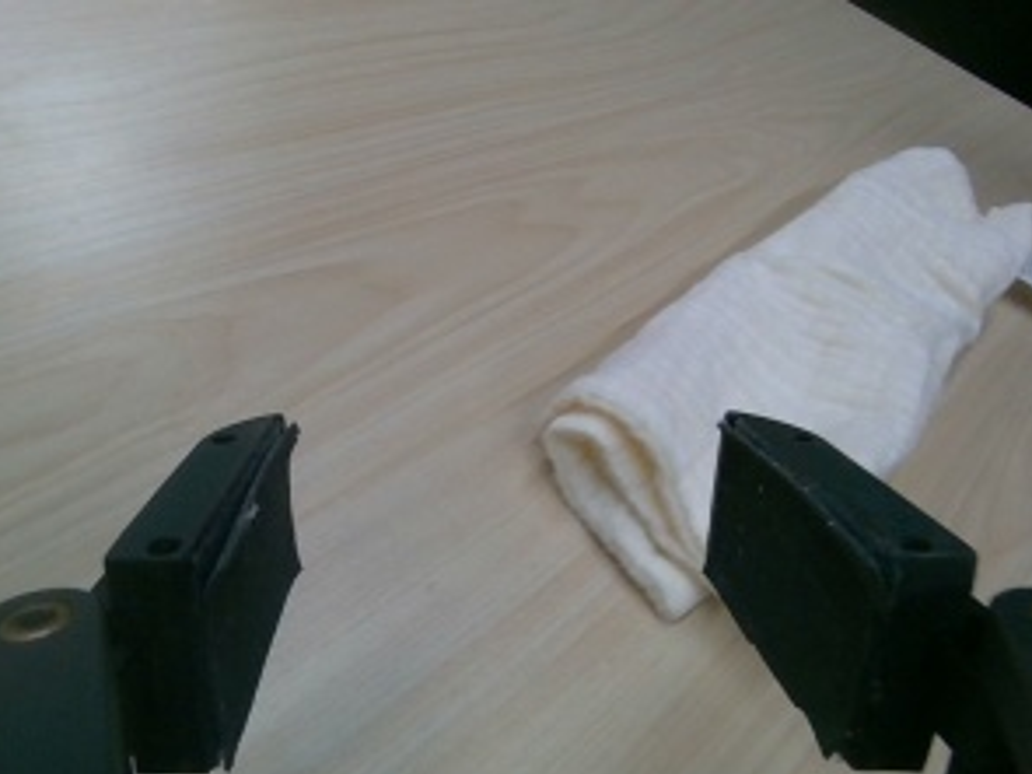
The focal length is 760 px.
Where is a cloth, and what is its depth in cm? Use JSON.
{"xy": [813, 337], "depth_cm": 25.9}
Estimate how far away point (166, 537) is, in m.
0.072
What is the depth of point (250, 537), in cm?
8.3
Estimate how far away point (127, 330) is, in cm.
20.1
